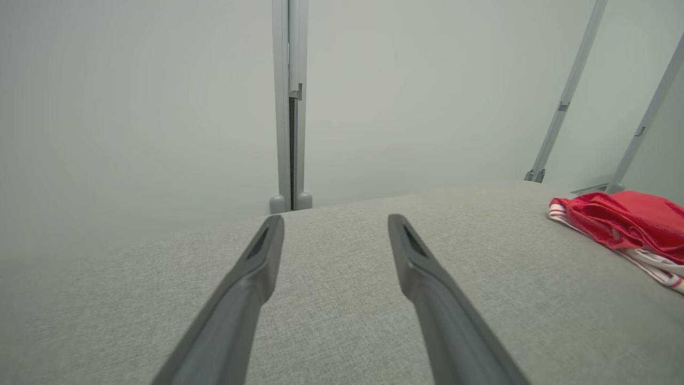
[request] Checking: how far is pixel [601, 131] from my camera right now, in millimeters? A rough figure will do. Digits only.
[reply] 1001
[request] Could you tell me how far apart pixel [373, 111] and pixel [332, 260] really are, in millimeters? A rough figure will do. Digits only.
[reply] 525
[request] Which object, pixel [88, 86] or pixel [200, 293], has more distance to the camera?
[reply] pixel [88, 86]
